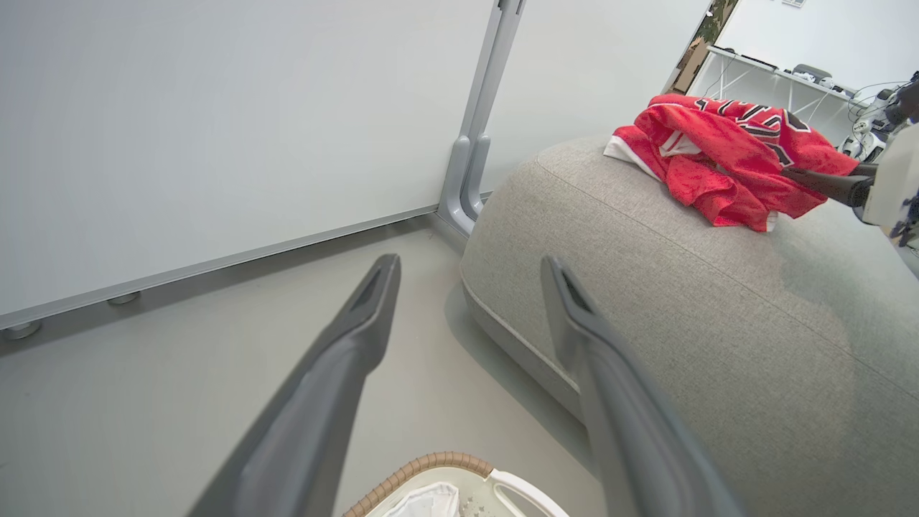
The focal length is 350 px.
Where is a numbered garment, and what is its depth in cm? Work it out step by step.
Location: (713, 146)
Opposite edges: (650, 103), (812, 207)
Span in the image = √((812 − 650)² + (207 − 103)²) = 193 px
Physical span ≈ 19.7 cm
Depth = focal length × physical span ÷ span in the image = 350 × 19.7 ÷ 193 = 35.7 cm
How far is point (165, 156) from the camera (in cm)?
37.9
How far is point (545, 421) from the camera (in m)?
0.521
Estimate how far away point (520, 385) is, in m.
0.558
